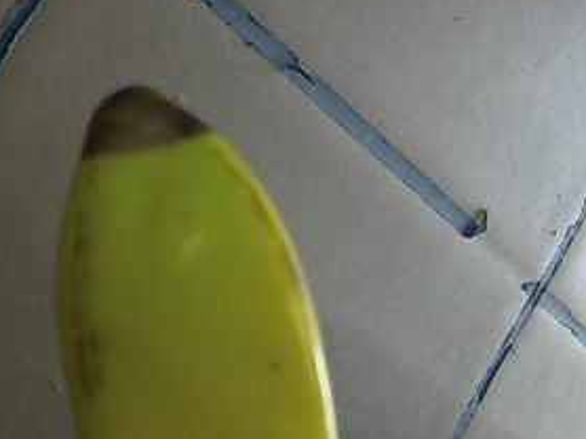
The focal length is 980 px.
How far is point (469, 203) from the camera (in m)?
0.526
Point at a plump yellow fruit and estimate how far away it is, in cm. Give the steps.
Pixel: (186, 317)
Edges: (67, 365), (314, 322)
Apparent size = √((314 − 67)² + (365 − 322)²) = 251 px
Physical size ≈ 3.0 cm
Depth = focal length × physical size / apparent size = 980 × 3.0 / 251 = 11.7 cm
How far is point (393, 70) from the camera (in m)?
0.465
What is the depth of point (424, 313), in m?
0.527
